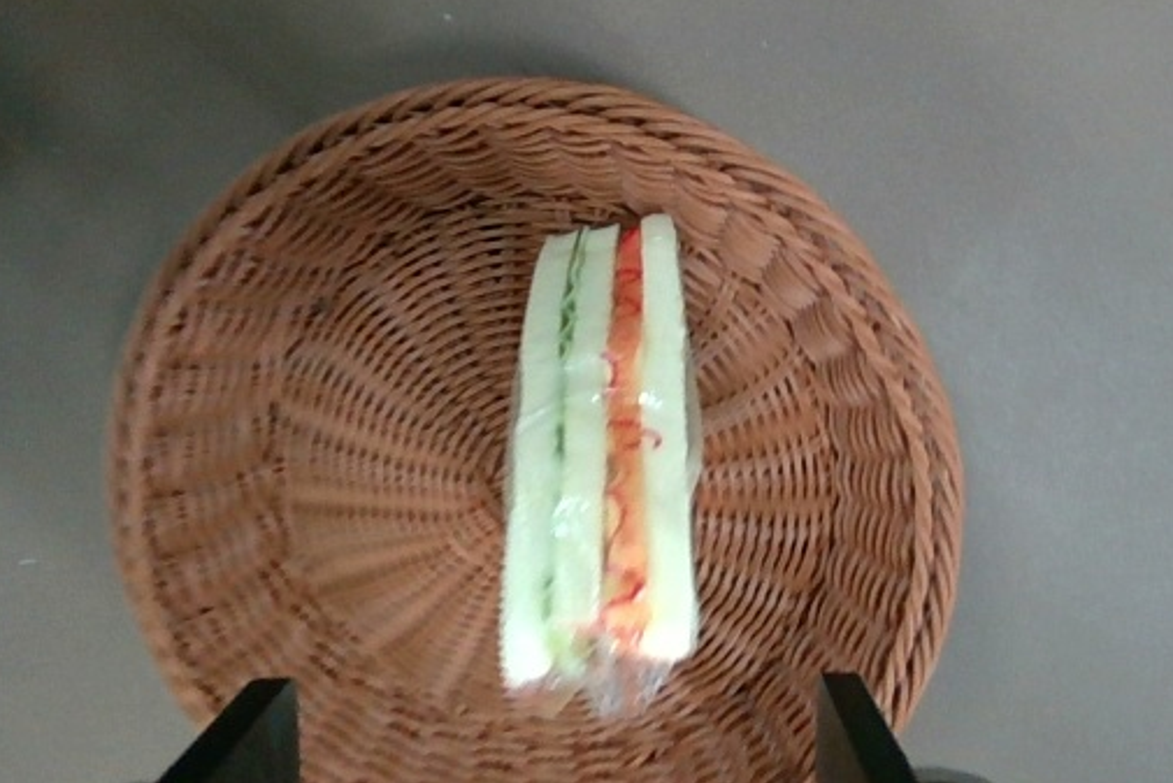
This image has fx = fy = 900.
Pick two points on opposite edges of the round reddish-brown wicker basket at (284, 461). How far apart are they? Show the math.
Actual size ≈ 28.0 cm
Edges: (110, 479), (962, 479)
Size in pixels = 962 − 110 = 852 px
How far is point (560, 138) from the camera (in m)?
0.291
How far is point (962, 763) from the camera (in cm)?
36.1
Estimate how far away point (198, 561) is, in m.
0.316
